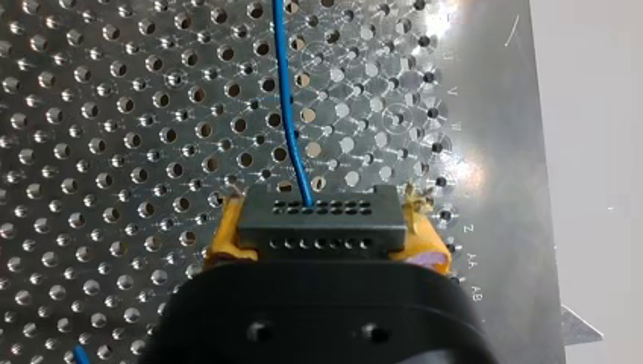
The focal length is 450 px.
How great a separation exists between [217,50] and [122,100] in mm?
61

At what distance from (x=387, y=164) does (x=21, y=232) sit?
0.702ft

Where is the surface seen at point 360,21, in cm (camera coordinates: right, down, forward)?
(2.2, -9.3, 25.5)

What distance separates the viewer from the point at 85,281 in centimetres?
26.5

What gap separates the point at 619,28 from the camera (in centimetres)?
26.8

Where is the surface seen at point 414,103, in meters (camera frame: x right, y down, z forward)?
(0.054, -0.048, 0.260)

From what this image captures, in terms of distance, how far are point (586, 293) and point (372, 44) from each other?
20.4cm

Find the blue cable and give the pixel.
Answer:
(288, 114)

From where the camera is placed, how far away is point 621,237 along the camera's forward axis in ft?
0.927

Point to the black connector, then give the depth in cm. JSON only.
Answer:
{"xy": [319, 228], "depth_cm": 11.3}

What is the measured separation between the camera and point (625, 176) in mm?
278

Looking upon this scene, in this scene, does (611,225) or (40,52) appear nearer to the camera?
(40,52)

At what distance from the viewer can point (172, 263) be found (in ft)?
0.871

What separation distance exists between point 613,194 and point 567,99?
0.066m

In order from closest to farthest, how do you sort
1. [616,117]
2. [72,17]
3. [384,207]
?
[384,207] → [72,17] → [616,117]

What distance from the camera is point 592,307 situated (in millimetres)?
288

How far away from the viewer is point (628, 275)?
28.6cm

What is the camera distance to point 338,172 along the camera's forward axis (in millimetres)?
263

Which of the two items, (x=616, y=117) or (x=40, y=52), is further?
(x=616, y=117)
